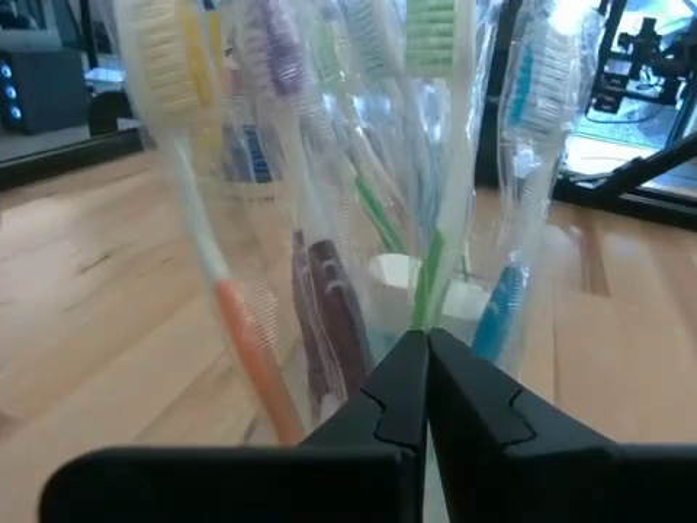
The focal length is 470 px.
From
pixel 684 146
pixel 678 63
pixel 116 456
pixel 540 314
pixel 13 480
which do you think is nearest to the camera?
pixel 116 456

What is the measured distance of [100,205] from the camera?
406 millimetres

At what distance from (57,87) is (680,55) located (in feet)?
11.197

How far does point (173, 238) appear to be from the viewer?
36.7cm

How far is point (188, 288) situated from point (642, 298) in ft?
1.106

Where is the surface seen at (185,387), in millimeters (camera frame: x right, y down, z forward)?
(-79, 62, 236)

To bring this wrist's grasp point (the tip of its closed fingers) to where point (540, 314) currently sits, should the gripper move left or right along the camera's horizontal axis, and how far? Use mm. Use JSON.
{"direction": "right", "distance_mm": 116}

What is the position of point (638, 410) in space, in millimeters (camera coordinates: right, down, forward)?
(159, 82, 243)

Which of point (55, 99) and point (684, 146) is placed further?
point (55, 99)

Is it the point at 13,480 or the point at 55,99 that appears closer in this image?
the point at 13,480

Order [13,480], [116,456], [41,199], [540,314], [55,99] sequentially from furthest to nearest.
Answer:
[55,99]
[41,199]
[540,314]
[13,480]
[116,456]

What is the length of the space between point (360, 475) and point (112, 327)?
270 millimetres

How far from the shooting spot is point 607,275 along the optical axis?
38.2 cm

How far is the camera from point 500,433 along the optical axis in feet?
0.195

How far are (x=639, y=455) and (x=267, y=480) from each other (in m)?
0.028

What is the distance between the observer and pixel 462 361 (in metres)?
0.084

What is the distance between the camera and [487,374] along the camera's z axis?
7.9cm

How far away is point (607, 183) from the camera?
0.514 meters

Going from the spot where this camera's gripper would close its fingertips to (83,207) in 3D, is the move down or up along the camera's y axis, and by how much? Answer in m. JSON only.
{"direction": "up", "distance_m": 0.064}

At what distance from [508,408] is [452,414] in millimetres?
14

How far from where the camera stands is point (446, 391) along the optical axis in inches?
3.22

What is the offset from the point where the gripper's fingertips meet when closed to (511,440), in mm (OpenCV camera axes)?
(2, 3, -51)

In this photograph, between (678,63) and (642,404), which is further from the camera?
(678,63)

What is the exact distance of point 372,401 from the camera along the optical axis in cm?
6.9

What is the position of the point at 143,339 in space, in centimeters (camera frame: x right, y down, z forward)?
(-11.1, 4.2, 26.4)

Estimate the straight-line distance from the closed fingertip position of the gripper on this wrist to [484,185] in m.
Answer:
0.472

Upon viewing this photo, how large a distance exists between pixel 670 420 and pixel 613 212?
13.44 inches
